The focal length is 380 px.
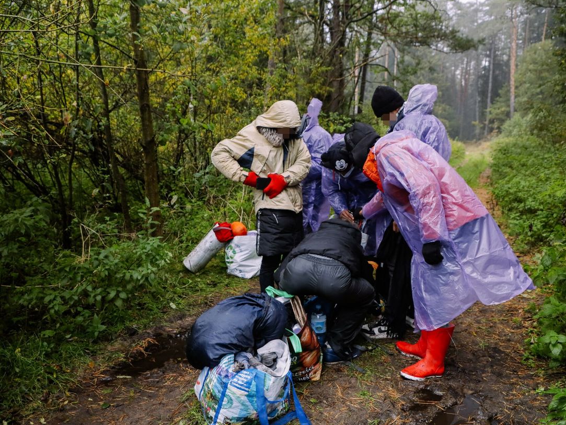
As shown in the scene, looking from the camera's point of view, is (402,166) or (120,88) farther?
(120,88)

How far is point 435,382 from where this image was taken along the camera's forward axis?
2.75 m

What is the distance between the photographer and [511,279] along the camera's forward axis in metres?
2.59

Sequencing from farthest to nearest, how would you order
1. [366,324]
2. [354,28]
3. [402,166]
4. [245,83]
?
[354,28] → [245,83] → [366,324] → [402,166]

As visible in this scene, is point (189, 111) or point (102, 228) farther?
point (189, 111)

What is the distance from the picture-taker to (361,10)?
36.9 ft

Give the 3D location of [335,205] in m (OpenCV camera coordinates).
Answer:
(0.55, -0.07, 3.97)

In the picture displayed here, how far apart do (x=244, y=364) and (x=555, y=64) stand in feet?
52.5

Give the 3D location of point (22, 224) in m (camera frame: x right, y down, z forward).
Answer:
(-2.10, 0.10, 2.99)

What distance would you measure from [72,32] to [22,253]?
98.1 inches

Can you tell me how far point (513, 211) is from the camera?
6.72 meters

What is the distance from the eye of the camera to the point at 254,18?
7763mm

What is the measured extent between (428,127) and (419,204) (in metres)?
1.22

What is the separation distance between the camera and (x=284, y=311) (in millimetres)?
2683

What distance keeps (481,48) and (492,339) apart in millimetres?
54273

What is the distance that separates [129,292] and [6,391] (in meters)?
1.18

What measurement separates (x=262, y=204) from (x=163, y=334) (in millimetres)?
1552

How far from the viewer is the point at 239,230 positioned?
477cm

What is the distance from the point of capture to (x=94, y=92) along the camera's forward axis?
16.7 feet

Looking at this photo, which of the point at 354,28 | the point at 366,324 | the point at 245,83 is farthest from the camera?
the point at 354,28

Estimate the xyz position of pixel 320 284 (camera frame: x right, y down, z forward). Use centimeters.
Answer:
(27, 52, 275)

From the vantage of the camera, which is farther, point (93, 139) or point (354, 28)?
point (354, 28)

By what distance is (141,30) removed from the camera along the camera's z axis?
3965 mm
